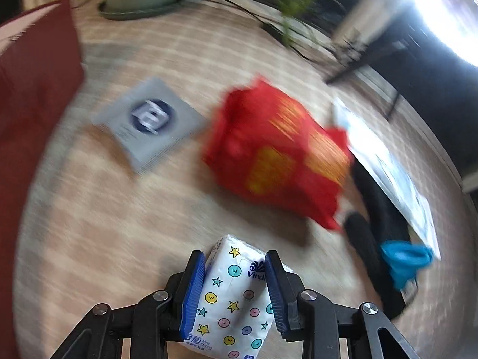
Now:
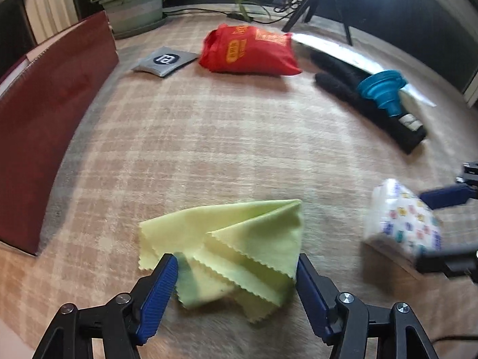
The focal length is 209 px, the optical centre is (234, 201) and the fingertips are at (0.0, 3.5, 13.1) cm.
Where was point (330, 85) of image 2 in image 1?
[358, 235]
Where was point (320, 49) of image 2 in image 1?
[368, 170]
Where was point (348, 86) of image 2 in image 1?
[374, 239]
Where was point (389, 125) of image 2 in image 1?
[388, 295]
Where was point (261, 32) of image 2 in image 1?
[313, 141]
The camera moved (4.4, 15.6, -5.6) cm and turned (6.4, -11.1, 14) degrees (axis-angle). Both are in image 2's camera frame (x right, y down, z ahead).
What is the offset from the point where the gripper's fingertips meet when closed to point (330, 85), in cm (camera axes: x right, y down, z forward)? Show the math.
Match in image 1: (358, 235)
Lens distortion: too large to triangulate
Estimated depth ≈ 19.8 cm
Right of the camera ≈ 11.2 cm
Down from the camera ≈ -13.7 cm
Offset = (right, down, depth) - fingertips = (11.2, -13.7, 19.8) - (0.0, 3.5, 13.1) = (11.2, -17.2, 6.7) cm
If I closed now, would that point be between the fingertips? no
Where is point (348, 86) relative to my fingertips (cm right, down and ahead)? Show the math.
Match in image 1: (374, 239)
Lens distortion: too large to triangulate
Estimated depth ≈ 19.5 cm
Right of the camera ≈ 13.6 cm
Down from the camera ≈ -13.8 cm
Offset = (right, down, depth) - fingertips = (13.6, -13.8, 19.5) - (0.0, 3.5, 13.1) = (13.6, -17.3, 6.4) cm
If I closed now, would that point be between the fingertips? no
